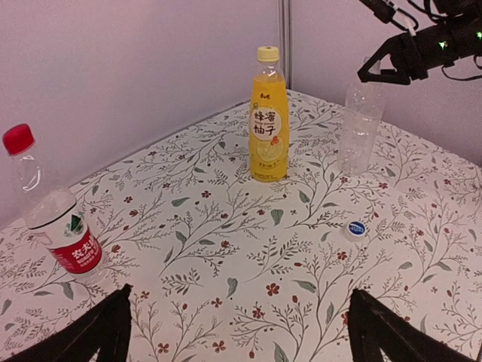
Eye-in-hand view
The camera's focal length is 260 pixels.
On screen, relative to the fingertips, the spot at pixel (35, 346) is lower.
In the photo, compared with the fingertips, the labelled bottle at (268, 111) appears higher.
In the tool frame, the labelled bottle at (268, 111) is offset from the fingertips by 4.2 centimetres right, 1.9 centimetres up and 30.5 centimetres forward.
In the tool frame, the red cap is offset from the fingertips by 20.3 centimetres left, 4.5 centimetres up and 11.1 centimetres forward.
